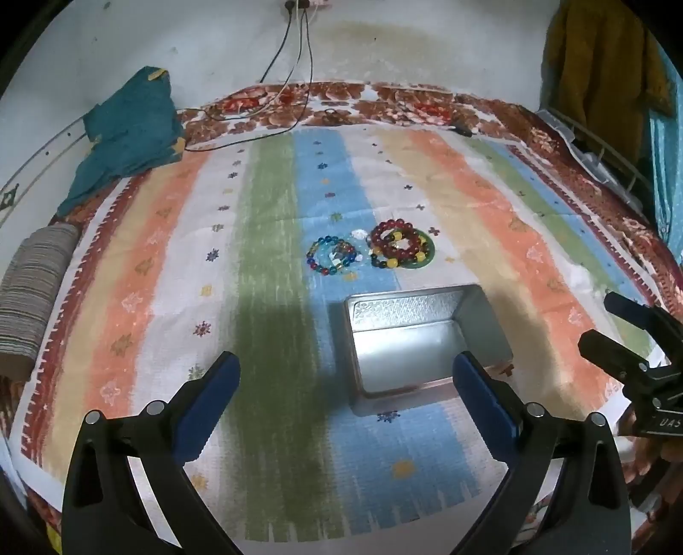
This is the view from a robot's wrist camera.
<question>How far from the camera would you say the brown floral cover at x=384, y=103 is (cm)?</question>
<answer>74.8</answer>
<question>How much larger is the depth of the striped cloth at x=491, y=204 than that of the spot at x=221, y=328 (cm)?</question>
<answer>17.6</answer>
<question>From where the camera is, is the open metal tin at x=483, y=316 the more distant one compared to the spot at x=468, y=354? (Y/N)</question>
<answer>Y</answer>
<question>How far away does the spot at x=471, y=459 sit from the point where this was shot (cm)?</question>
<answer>18.0</answer>
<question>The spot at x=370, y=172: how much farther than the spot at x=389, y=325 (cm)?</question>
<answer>21.2</answer>
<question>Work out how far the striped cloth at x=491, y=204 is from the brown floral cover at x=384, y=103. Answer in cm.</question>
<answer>57.7</answer>
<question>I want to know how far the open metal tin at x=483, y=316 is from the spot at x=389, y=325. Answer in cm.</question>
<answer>9.8</answer>
